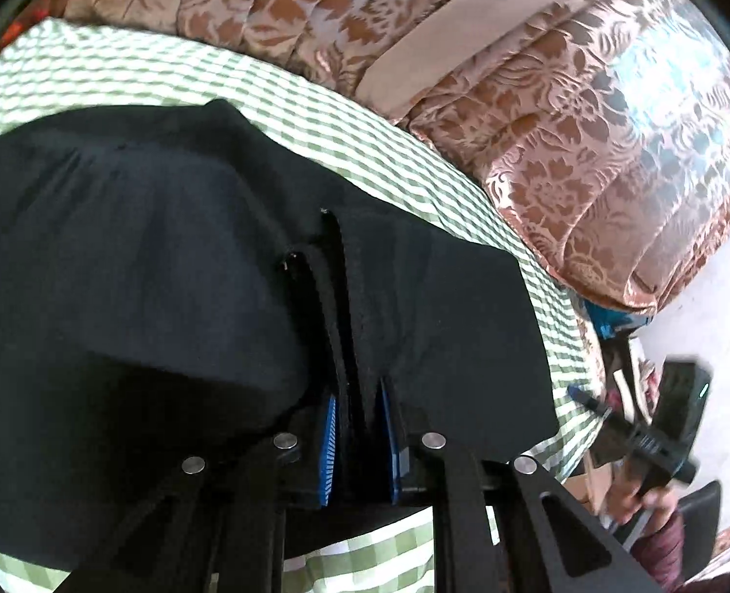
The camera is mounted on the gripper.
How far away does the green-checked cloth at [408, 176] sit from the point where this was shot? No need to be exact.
0.36 m.
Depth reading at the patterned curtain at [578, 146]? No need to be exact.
0.39 m.
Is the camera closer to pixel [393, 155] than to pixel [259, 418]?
No.
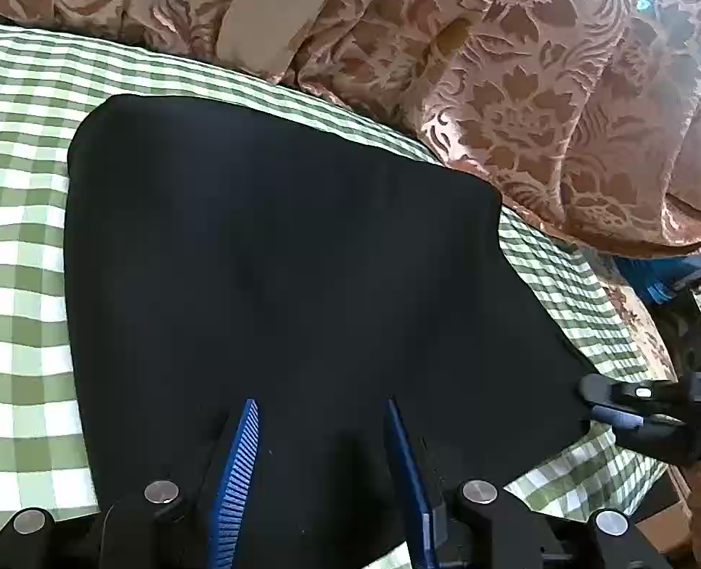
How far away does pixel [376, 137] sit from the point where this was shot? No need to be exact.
0.53 m.
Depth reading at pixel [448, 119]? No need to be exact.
0.60 m.
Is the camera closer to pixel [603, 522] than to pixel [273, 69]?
Yes.
